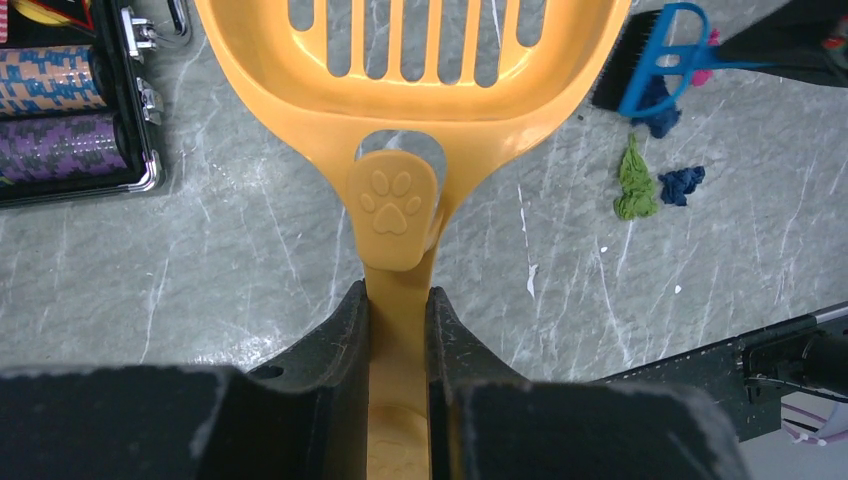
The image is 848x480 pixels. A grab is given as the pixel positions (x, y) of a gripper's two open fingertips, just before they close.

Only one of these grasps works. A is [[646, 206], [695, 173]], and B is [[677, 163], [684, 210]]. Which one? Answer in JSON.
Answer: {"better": "B", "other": "blocked"}

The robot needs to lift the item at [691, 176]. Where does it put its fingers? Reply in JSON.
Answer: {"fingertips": [[678, 159], [683, 214]]}

